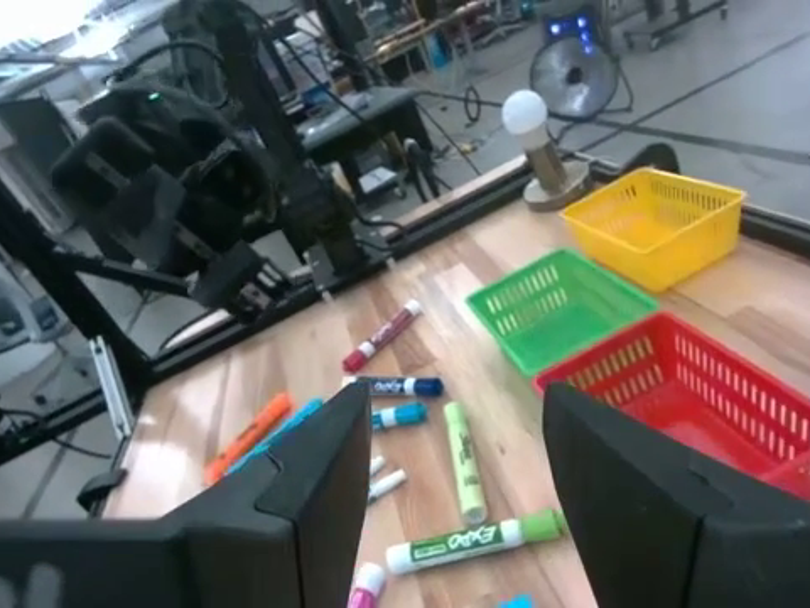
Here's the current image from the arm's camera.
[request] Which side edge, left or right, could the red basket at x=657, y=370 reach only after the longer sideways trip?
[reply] left
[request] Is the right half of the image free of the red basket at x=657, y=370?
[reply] no
